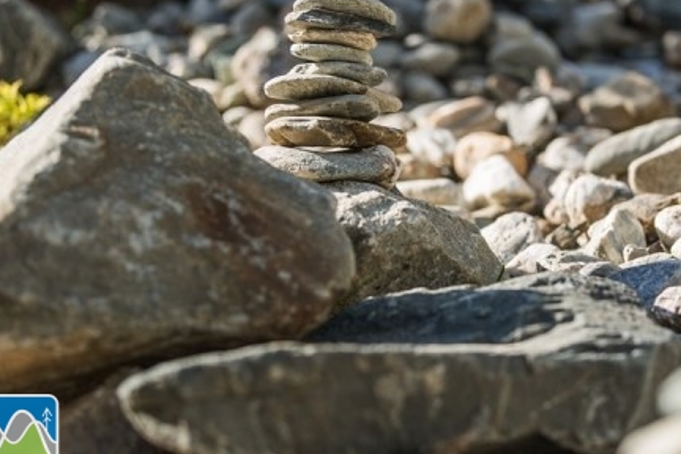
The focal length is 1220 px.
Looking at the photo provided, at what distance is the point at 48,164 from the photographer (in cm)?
300

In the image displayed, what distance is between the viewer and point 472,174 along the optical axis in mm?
5521

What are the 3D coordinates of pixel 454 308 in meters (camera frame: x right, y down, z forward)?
(0.29, 0.21, 3.13)

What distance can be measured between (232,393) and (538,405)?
68 cm

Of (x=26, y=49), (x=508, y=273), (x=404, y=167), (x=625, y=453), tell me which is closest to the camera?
(x=625, y=453)

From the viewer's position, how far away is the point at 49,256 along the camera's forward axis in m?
2.87

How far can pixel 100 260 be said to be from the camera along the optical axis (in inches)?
114

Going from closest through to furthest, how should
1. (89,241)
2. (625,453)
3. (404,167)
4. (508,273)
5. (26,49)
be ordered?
(625,453)
(89,241)
(508,273)
(404,167)
(26,49)

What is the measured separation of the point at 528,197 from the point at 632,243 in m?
0.92

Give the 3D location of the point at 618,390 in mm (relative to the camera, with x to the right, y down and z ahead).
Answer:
(627, 368, 2724)

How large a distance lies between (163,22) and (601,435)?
5.94 metres

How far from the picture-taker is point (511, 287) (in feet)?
10.5

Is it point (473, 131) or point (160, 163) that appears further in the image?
point (473, 131)

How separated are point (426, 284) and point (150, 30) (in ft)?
15.6

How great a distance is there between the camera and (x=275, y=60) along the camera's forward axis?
21.7 feet

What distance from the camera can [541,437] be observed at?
2.73 m

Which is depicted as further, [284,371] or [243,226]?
[243,226]

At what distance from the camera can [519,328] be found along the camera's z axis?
297cm

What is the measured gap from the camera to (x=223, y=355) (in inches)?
103

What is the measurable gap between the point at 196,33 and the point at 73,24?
958 mm

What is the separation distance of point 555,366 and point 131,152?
1.21 metres

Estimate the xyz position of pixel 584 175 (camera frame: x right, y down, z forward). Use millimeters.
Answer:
(1054, -221, 5222)

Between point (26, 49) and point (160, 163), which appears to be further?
point (26, 49)
